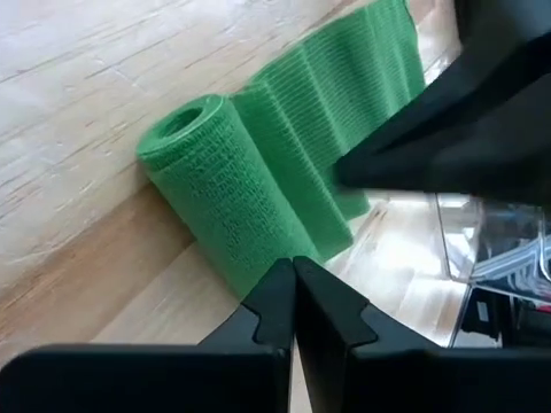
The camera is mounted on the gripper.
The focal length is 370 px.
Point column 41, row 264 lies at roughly 103 millimeters from the camera.
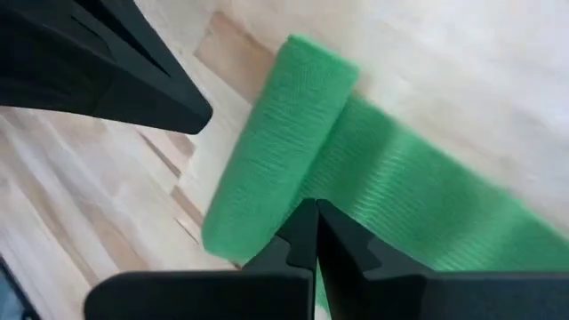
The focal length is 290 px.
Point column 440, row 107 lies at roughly 127 millimeters from the camera.
